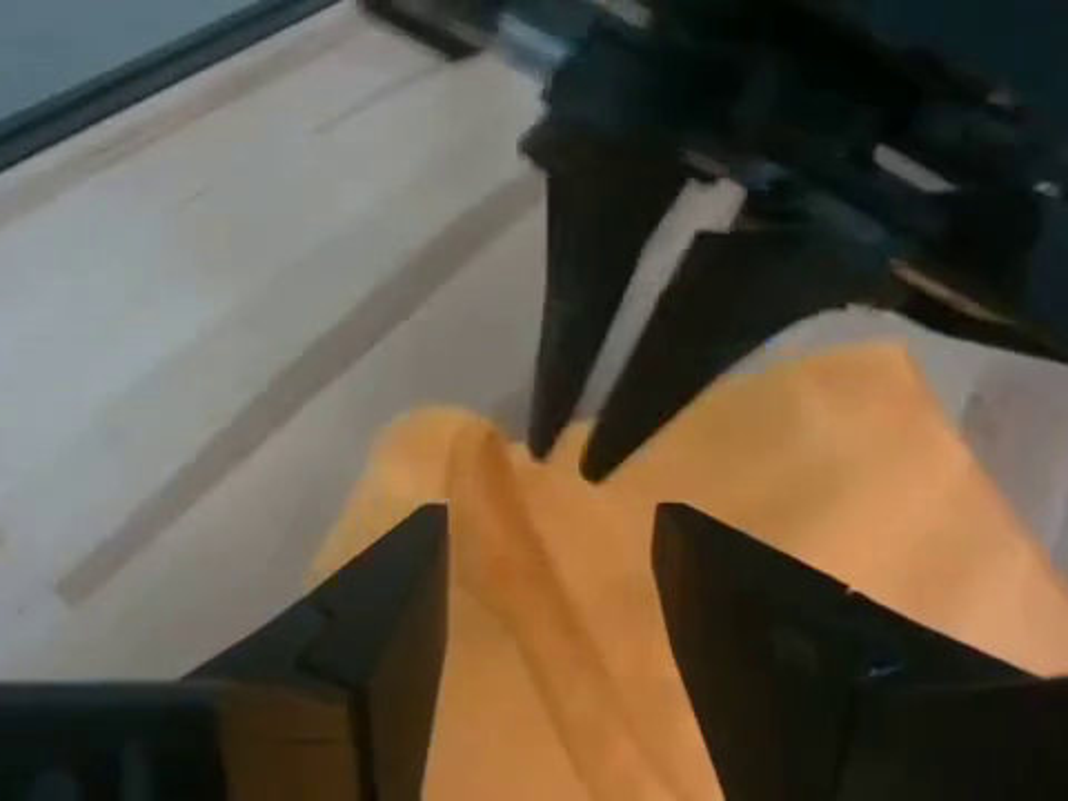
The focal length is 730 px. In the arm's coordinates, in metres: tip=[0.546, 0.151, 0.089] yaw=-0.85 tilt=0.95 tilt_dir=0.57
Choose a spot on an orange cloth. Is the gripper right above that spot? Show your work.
Orange cloth: at (815, 452)
Going straight down, the gripper lands at: (443, 672)
Gap right in the image ≈ 0.124 m
Gap up in the image ≈ 0.075 m
Image right, in the arm's axes = (cos(yaw), sin(yaw)) = (cos(-0.85), sin(-0.85)) = (0.660, -0.751)
Image up, in the arm's axes = (-sin(yaw), cos(yaw)) = (0.751, 0.660)
Move = gap right × image right + gap up × image up = 0.124 × (0.660, -0.751) + 0.075 × (0.751, 0.660) = (0.138, -0.044) m
Target = tip + move = (0.546, 0.151) + (0.138, -0.044) = (0.684, 0.107) m
Distance to move = √(0.138² + (-0.044)²) = 0.145 m
Lined up (within 0.02 m)? 0.145 ≥ 0.02, so no
